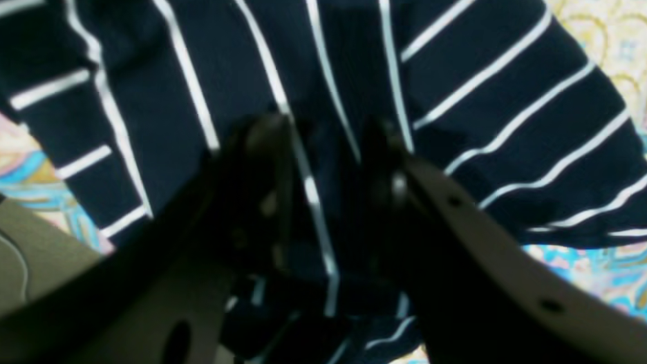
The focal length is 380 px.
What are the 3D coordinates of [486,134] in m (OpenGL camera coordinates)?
(0.073, 0.022, -0.169)

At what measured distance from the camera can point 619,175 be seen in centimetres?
16.5

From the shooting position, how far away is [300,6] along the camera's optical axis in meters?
0.142

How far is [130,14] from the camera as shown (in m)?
0.131

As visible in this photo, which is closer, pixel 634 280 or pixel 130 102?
pixel 130 102

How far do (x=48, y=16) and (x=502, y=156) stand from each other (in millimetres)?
188

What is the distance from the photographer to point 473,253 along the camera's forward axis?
66 millimetres

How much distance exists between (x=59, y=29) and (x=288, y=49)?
0.080 meters

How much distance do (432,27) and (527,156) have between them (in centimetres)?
7.2

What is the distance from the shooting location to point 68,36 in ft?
0.426

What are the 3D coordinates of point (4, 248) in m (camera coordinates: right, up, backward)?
(-0.733, -0.152, -0.867)

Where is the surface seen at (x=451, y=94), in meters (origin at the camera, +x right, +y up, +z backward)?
(0.056, 0.038, -0.163)

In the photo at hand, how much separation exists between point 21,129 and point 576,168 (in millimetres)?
230

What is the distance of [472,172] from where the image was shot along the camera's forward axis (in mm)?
177

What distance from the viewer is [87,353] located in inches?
1.86

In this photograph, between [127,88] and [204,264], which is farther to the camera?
[127,88]

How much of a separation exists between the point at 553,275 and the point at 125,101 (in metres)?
0.142

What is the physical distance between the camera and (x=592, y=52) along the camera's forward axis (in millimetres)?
180

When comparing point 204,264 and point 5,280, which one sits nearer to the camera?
point 204,264

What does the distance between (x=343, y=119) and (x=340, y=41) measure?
3.1 cm

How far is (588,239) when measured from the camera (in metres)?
0.177

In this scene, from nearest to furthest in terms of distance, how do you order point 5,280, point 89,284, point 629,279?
point 89,284
point 629,279
point 5,280

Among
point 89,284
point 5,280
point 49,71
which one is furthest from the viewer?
point 5,280
